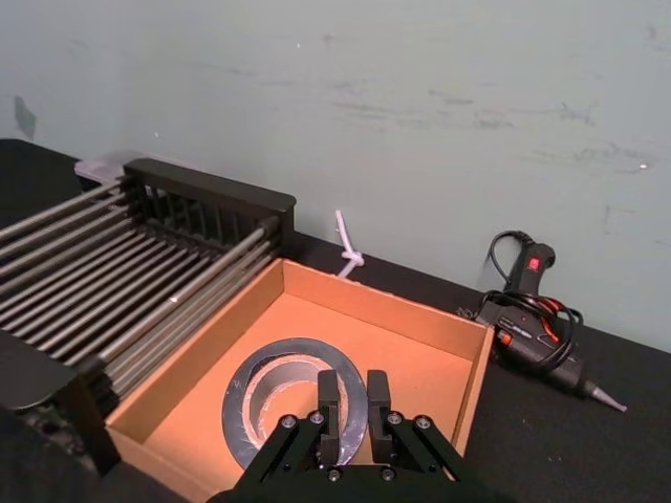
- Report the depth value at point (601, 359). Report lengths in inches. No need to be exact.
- 14 inches
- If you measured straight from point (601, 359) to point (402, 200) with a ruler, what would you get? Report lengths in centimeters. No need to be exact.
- 23 centimeters
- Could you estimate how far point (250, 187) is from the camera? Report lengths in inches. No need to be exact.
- 16 inches
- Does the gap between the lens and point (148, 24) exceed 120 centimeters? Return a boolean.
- false
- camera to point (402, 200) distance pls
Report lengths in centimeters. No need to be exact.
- 43 centimeters
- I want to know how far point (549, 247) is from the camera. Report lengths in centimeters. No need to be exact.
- 36 centimeters
